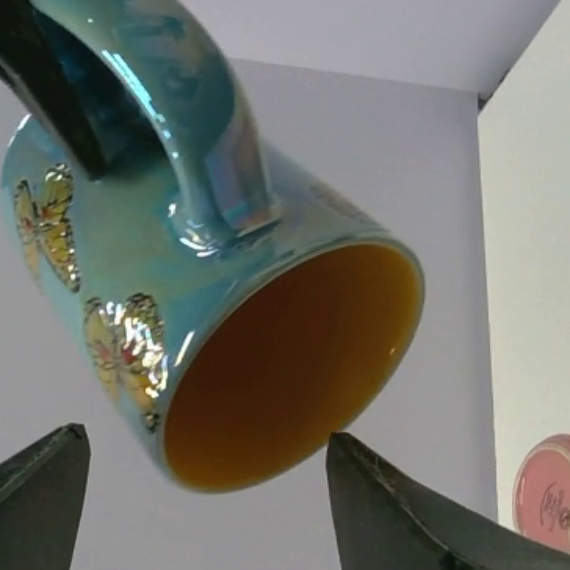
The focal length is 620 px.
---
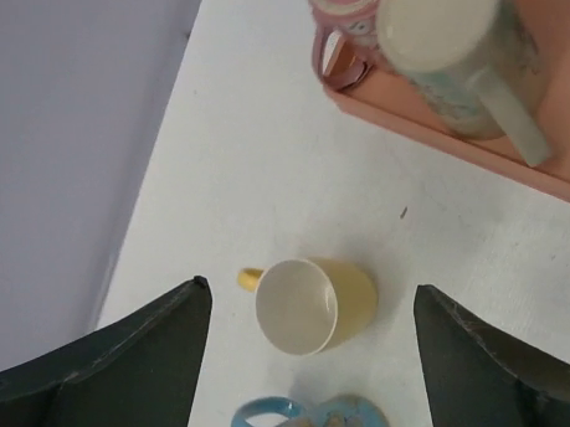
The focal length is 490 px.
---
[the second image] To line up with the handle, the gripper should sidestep right.
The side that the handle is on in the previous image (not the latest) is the left.
